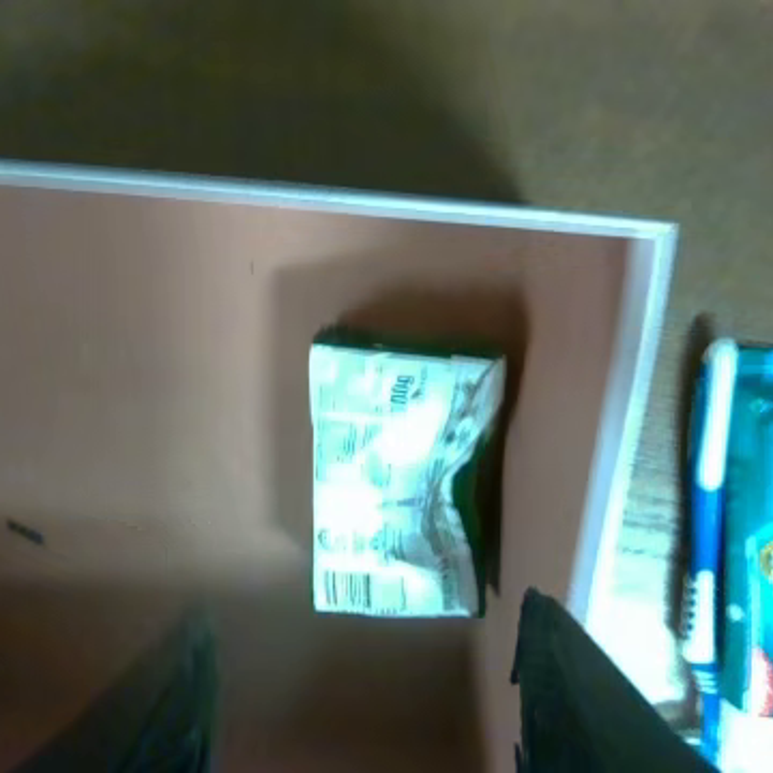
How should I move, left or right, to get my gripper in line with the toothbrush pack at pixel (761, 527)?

right

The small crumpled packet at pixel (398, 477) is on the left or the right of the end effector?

right

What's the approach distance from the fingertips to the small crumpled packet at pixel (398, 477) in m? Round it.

0.10

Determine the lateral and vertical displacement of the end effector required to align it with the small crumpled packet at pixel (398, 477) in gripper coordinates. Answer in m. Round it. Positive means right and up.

0.02, -0.04

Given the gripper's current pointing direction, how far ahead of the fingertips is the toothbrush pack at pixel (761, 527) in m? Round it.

0.12

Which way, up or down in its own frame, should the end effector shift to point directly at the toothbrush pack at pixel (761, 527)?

down

